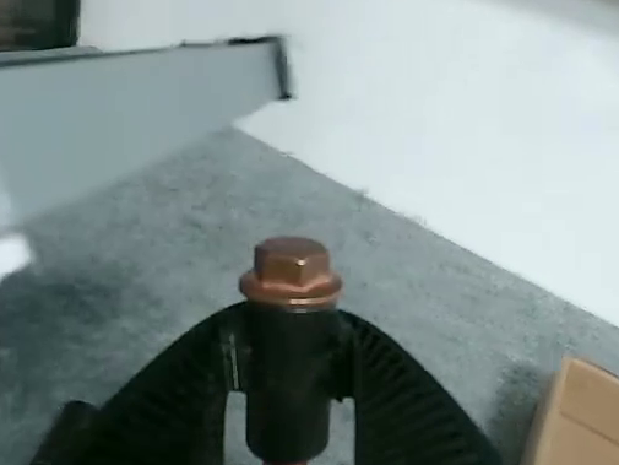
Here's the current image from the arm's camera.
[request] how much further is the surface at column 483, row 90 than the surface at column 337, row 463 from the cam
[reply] 17.0 centimetres
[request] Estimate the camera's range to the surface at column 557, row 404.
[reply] 29.6 centimetres
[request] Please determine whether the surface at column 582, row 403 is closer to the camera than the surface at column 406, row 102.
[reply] yep
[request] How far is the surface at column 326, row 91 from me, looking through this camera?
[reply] 53.9 centimetres
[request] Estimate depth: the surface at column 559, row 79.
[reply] 41.9 centimetres
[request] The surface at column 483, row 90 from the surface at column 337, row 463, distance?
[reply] 31.7 centimetres
